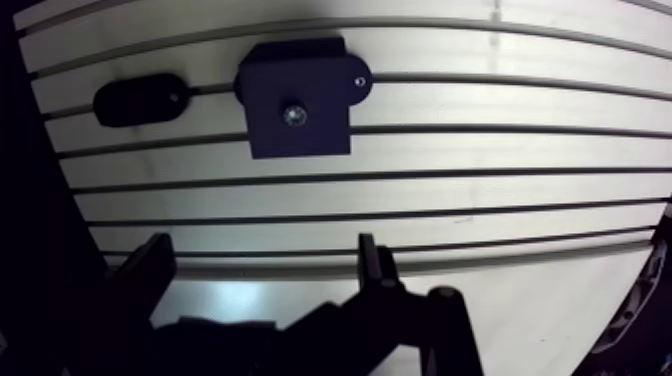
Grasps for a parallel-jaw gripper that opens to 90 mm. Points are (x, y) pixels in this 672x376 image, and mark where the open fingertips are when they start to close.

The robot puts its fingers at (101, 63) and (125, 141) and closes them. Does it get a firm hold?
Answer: Yes

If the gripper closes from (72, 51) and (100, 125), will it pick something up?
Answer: No

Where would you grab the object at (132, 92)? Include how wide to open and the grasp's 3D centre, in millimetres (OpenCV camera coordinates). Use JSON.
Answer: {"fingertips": [[136, 63], [143, 133]], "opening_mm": 72, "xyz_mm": [-182, -94, 321]}

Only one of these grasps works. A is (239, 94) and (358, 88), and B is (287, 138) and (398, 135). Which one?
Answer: A

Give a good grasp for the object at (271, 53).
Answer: [[240, 103], [358, 95]]

